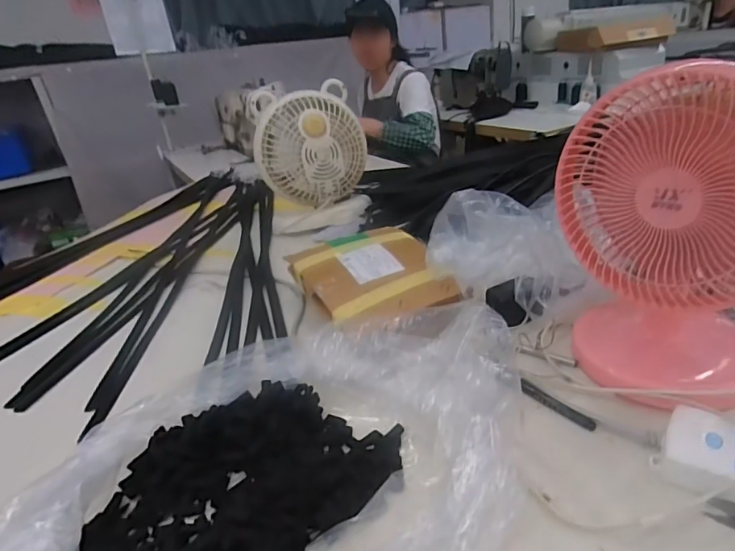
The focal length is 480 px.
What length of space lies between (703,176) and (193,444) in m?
0.51

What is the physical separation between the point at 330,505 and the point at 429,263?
33.2 cm

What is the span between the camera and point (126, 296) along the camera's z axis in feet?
2.73

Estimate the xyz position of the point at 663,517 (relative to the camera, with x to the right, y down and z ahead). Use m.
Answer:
(0.222, 0.182, 0.340)

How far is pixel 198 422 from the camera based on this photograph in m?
0.48

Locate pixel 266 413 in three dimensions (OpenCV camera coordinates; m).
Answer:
(-0.099, 0.137, 0.486)

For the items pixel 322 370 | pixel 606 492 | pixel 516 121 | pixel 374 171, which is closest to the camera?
pixel 606 492

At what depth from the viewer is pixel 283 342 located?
65.4 cm

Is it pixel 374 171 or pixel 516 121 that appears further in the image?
pixel 516 121

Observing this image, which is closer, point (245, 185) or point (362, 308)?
point (362, 308)

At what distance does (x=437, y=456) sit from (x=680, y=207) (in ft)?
1.01

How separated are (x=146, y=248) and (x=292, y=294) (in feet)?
1.39

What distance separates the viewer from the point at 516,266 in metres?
0.65

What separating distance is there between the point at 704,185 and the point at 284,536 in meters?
0.44

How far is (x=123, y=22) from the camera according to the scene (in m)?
1.91

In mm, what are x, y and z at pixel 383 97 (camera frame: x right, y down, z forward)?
(64, -683, 1844)

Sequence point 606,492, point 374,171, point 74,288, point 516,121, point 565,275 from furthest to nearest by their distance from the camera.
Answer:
point 516,121 → point 374,171 → point 74,288 → point 565,275 → point 606,492

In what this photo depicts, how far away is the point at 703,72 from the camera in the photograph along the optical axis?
34.6cm

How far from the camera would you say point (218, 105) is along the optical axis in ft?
6.43

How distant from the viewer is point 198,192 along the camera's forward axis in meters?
1.32

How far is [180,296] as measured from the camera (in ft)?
2.68

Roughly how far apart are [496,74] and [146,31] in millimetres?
1435

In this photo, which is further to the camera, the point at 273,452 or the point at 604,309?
the point at 604,309
